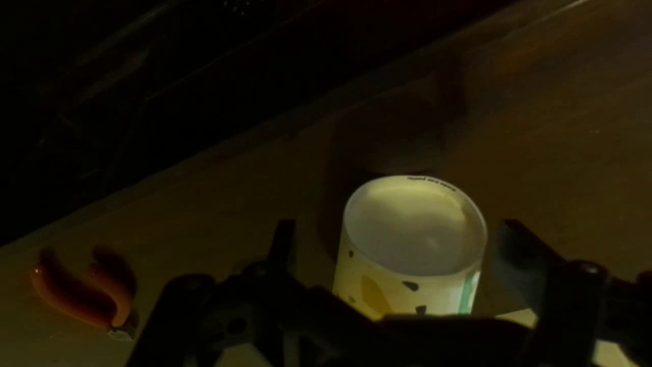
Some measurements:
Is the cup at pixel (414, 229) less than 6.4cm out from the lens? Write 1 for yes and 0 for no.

0

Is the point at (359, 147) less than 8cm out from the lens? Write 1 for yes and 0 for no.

0

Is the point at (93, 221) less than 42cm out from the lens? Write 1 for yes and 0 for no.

1

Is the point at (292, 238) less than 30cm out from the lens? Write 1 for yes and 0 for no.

1

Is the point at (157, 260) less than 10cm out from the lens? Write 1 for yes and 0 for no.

0

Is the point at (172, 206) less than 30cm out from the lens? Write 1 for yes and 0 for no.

1

